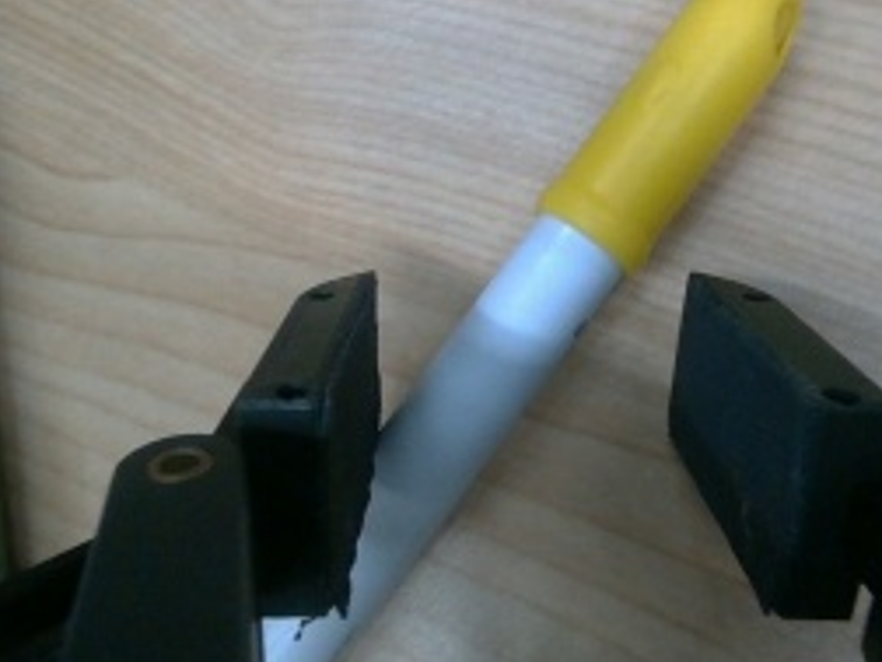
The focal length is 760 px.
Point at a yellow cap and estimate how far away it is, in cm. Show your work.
Position in the image: (617, 194)
Endpoints: (639, 73), (727, 136)
Span in pixels = sqrt((727 - 639)^2 + (136 - 73)^2) = 108 px
True span ≈ 1.5 cm
Distance from the camera = focal length * true span / span in pixels = 760 * 1.5 / 108 = 10.6 cm
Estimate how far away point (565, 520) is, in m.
0.110
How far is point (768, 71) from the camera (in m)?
0.104
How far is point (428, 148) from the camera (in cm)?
12.5
